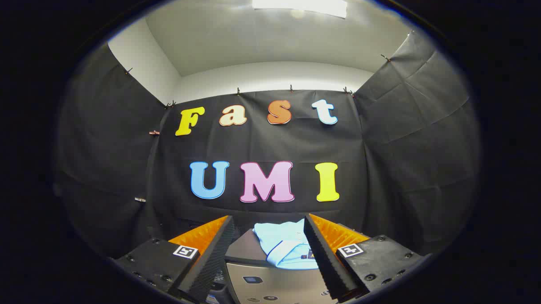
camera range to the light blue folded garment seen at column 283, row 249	28 cm
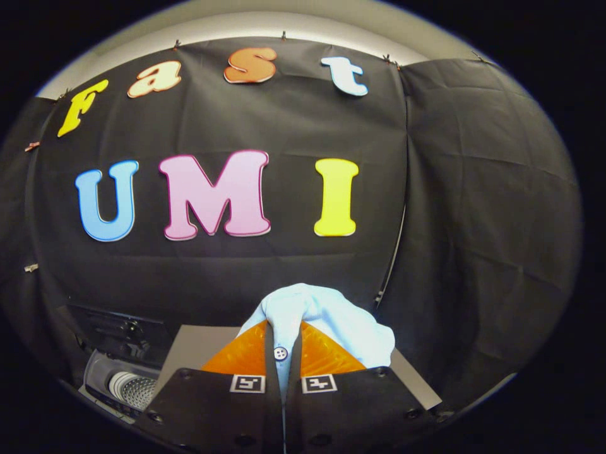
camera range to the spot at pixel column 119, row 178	48 cm
